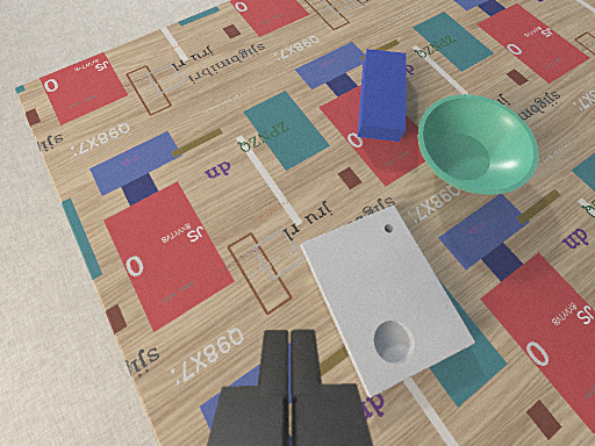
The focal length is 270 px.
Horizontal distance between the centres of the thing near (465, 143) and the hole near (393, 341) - 15cm
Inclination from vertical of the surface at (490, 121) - 43 degrees
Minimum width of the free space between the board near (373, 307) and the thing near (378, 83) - 6cm
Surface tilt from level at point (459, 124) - 40 degrees
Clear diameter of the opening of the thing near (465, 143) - 8cm
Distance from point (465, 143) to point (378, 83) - 8cm
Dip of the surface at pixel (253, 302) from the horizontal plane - 0 degrees
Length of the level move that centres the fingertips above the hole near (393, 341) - 6cm
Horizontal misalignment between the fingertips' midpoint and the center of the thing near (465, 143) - 18cm
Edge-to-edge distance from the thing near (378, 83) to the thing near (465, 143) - 1cm
